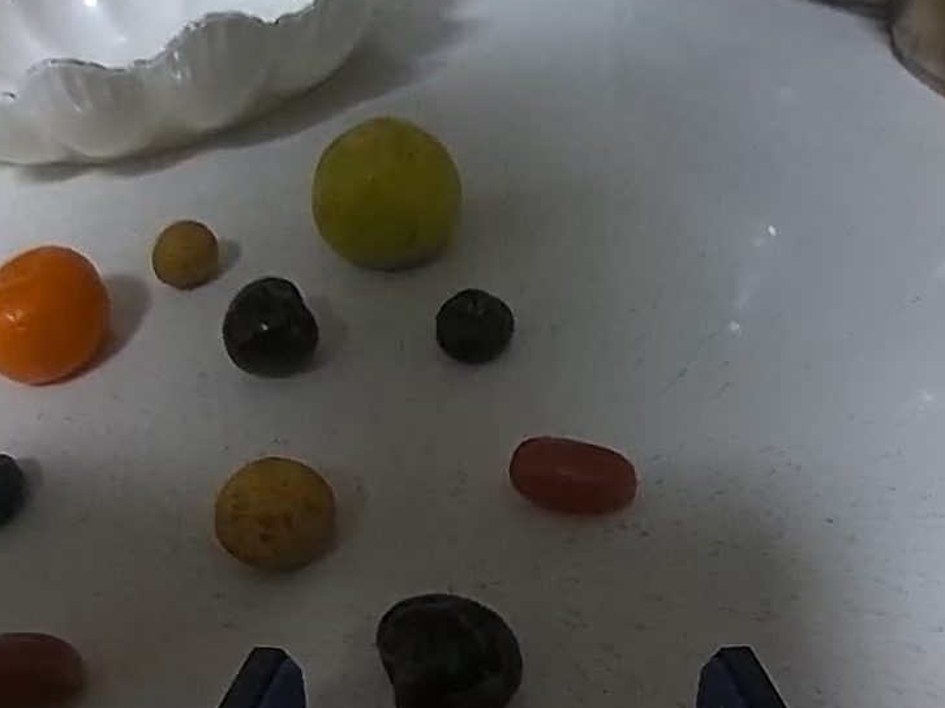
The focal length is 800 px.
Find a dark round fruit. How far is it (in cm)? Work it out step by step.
Pixel: (449, 651)
Edge pixels: (390, 680), (516, 639)
Apparent size = √((516 − 390)² + (680 − 639)²) = 133 px
Physical size ≈ 2.5 cm
Distance = focal length × physical size / apparent size = 800 × 2.5 / 133 = 15.0 cm
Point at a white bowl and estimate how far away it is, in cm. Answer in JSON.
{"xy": [50, 91], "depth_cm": 24.6}
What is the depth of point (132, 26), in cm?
41.5
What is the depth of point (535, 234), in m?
0.27
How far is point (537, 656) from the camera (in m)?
0.17
